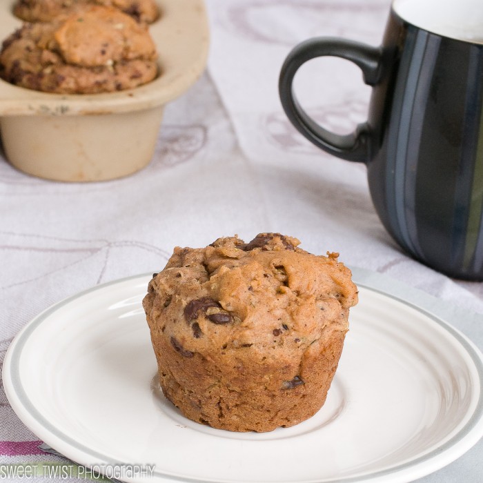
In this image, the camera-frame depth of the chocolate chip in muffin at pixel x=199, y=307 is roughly 15.5 in.
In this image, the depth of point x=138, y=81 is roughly 23.7 in.
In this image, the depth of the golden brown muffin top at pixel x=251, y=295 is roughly 15.7 in.
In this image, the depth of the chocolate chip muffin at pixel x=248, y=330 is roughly 15.4 in.
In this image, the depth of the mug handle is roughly 21.9 in.
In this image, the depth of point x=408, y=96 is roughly 20.1 in.
